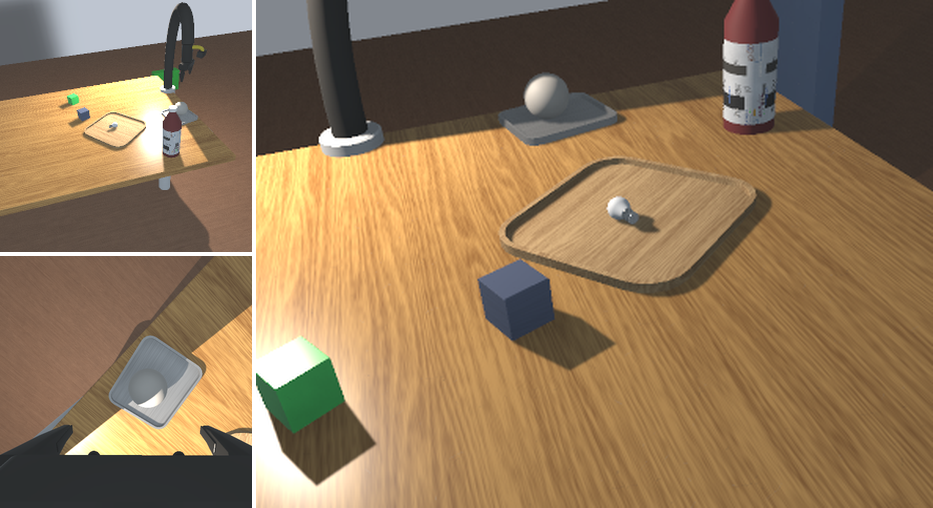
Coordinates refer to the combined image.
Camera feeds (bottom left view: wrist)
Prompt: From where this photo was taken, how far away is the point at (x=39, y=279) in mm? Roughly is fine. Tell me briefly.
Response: The depth is 1093 mm.

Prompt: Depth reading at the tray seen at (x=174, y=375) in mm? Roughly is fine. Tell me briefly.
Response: Approximately 290 mm.

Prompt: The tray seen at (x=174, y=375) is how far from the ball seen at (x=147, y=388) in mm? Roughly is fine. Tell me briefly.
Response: roughly 87 mm

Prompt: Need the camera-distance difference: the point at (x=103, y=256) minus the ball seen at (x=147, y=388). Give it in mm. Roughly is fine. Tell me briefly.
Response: By about 800 mm.

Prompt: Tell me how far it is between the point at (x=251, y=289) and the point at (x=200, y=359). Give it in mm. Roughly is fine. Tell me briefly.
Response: Roughly 143 mm in a straight line.

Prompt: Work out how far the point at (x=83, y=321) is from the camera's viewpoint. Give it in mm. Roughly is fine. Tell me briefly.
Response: The camera is 1125 mm from the point at (x=83, y=321).

